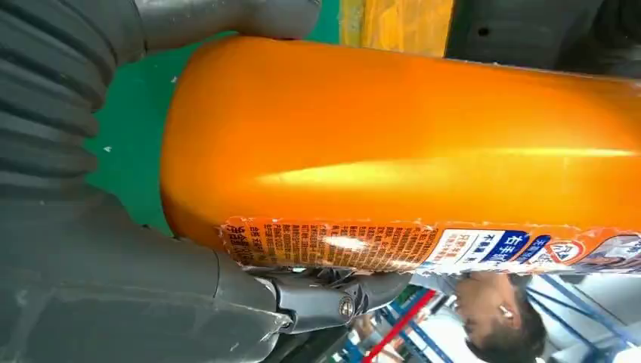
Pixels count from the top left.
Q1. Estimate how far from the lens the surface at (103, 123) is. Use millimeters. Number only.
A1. 245

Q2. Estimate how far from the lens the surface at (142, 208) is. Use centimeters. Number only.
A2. 31.4

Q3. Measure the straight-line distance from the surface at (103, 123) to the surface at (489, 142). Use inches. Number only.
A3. 10.3

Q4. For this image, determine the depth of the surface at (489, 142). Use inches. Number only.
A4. 3.6

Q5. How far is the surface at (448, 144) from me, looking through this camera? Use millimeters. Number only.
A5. 91

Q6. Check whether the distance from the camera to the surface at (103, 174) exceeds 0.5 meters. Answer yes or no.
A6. no

